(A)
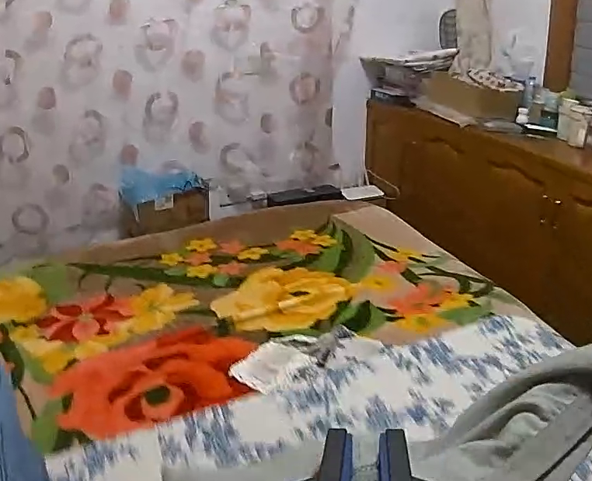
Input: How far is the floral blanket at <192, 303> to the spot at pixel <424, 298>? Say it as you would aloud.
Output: fifty-two centimetres
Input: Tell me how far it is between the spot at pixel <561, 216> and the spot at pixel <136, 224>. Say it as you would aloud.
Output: one hundred fifty centimetres
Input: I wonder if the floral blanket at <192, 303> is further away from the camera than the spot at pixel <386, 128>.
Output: no
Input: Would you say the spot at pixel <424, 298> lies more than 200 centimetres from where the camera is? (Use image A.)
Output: no
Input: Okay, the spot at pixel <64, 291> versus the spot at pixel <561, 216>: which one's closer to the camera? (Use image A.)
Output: the spot at pixel <64, 291>
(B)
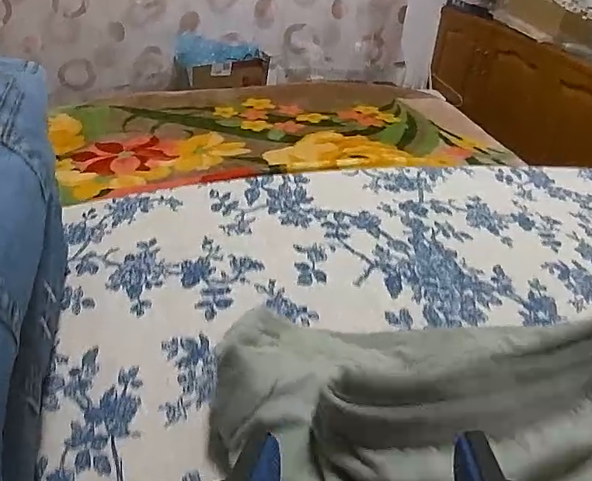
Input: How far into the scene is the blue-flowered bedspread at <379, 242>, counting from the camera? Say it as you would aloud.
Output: twenty-eight centimetres
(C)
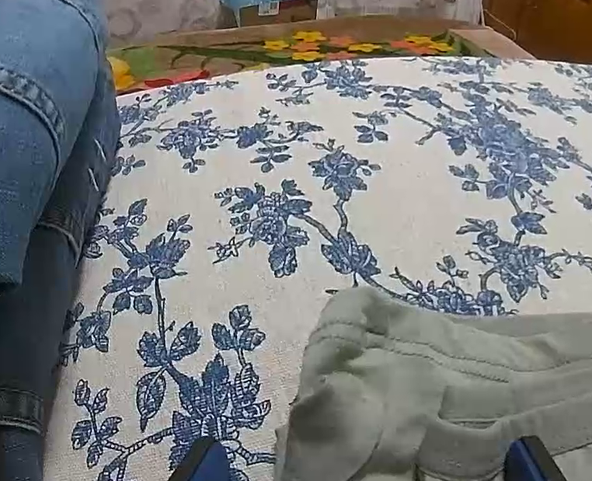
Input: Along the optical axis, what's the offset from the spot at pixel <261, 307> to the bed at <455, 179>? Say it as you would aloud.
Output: five centimetres
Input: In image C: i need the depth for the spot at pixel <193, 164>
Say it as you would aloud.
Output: twenty-three centimetres
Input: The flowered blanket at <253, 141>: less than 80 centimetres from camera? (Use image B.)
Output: no
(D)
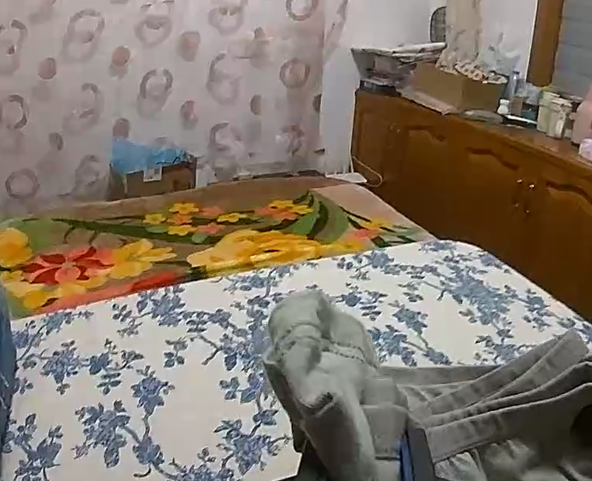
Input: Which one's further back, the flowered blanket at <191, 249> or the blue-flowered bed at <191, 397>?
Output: the flowered blanket
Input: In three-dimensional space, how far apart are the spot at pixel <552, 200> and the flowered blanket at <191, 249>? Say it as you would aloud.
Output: one hundred ten centimetres
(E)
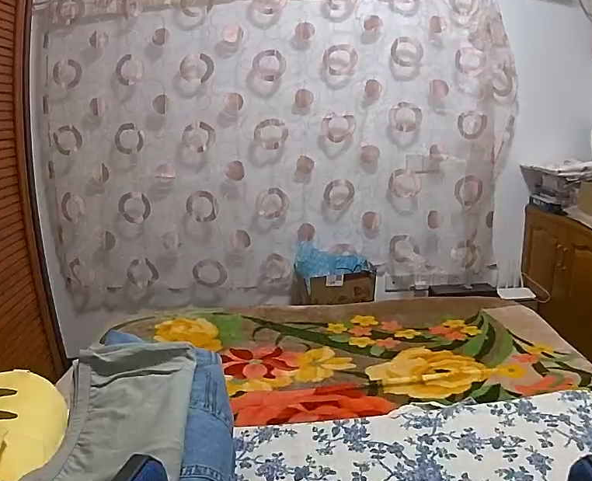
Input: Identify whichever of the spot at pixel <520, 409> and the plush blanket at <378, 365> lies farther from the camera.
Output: the plush blanket at <378, 365>
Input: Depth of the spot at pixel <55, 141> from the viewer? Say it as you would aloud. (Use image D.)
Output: one hundred eighty-three centimetres
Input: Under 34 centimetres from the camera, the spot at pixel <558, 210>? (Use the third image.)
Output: yes
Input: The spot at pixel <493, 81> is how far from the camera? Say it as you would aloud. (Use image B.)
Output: one hundred seventy-eight centimetres
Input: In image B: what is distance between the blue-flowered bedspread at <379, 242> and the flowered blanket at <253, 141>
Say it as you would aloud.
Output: eighty-three centimetres
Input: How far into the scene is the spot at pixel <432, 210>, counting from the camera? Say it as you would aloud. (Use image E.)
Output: two hundred twenty-three centimetres
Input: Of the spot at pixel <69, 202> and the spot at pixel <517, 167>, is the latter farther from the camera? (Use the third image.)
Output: yes
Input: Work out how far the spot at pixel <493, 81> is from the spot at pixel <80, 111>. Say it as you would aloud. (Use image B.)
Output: one hundred fifty-one centimetres
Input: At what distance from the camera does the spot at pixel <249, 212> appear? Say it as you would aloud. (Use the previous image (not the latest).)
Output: one hundred thirty-seven centimetres
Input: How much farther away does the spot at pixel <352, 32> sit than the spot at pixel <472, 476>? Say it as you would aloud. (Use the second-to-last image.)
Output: two hundred four centimetres
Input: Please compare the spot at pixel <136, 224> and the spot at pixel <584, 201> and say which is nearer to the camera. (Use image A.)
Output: the spot at pixel <584, 201>
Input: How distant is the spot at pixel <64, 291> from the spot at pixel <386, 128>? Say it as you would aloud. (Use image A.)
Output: one hundred fifty-eight centimetres
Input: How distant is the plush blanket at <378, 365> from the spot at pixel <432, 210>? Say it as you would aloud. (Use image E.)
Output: one hundred twenty-one centimetres
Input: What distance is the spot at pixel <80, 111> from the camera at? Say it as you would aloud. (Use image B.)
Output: one hundred sixteen centimetres
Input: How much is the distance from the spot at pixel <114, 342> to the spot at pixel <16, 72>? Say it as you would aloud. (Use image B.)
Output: fifteen centimetres
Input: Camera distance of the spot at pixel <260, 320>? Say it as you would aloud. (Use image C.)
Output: fifteen centimetres
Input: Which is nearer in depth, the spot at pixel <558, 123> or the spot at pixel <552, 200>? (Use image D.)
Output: the spot at pixel <552, 200>
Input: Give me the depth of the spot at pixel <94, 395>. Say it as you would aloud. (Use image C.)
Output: fourteen centimetres
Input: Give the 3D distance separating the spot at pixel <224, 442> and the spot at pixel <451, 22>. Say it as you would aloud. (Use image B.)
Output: two hundred twenty-two centimetres
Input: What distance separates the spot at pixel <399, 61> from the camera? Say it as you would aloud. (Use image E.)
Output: two hundred eleven centimetres
